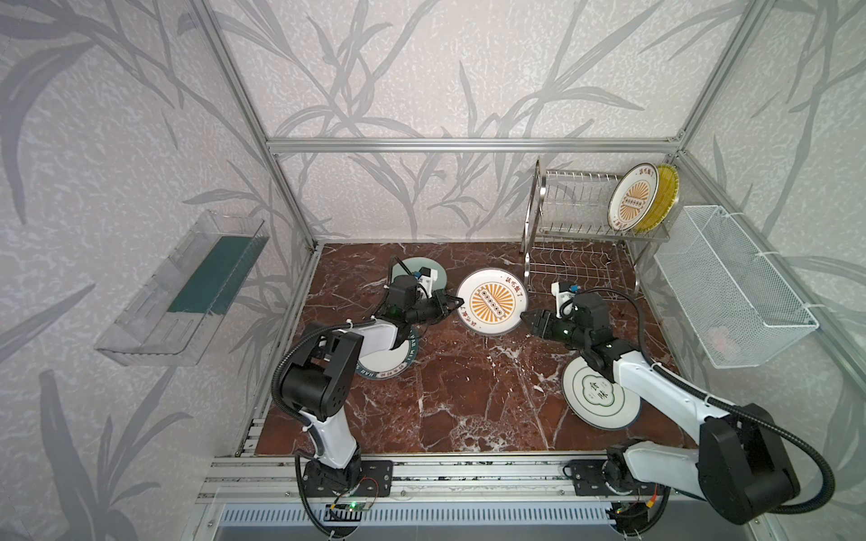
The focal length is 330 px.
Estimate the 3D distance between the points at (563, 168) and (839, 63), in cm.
57.8
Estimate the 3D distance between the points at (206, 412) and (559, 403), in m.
0.851
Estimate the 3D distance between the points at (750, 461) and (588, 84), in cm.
85.5
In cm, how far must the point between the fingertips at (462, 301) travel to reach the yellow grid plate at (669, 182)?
59.1
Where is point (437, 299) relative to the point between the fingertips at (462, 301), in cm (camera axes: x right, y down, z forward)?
-6.6, -1.4, -8.7
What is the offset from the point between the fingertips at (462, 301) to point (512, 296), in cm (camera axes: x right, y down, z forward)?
13.7, -1.4, 0.0
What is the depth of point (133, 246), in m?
0.587
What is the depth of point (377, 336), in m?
0.641
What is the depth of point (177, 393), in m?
0.689
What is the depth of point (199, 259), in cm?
74.3
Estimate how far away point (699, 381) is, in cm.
92.4
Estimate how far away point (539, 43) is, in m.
0.794
